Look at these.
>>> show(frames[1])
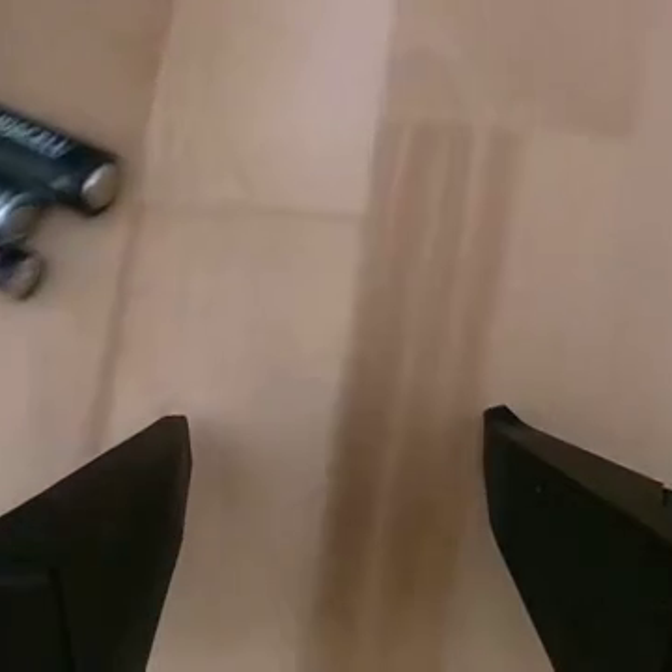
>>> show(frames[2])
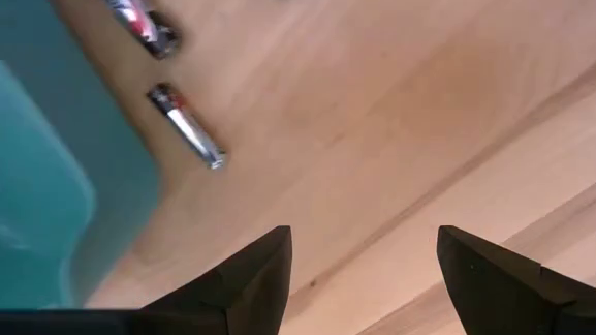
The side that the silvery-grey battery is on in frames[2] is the left.
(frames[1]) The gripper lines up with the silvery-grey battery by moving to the left.
